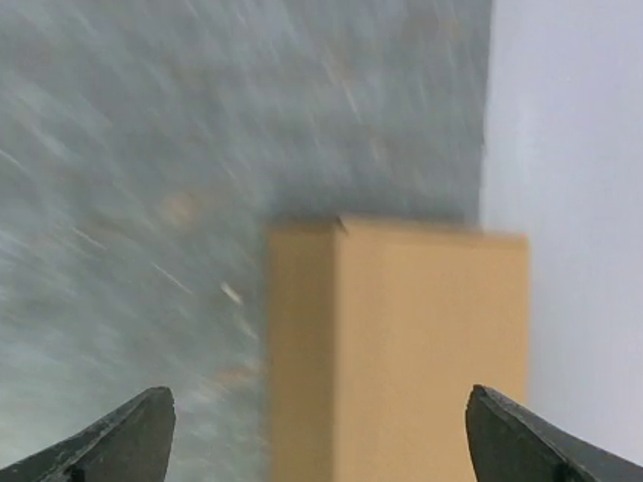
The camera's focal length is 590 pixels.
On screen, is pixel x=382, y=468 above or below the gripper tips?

below

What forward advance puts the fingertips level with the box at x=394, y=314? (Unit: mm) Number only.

138

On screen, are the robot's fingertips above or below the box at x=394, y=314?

below

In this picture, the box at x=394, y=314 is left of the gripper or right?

right

